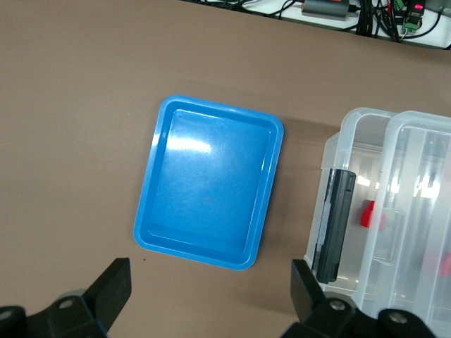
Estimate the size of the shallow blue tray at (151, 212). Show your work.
Actual span ≈ 33.0 cm
Opposite edges: (191, 259), (225, 105)
Span in the image = √((225 - 191)² + (259 - 105)²) = 158 px
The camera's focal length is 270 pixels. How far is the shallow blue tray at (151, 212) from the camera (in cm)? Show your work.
Depth = focal length × actual span / span in the image = 270 × 33.0 / 158 = 56.4 cm
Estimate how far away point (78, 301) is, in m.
0.11
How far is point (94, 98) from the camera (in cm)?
60.1
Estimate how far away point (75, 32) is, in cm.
60.0
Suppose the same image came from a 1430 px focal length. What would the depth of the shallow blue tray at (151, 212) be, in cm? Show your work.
Depth = focal length × actual span / span in the image = 1430 × 33.0 / 158 = 298.7 cm
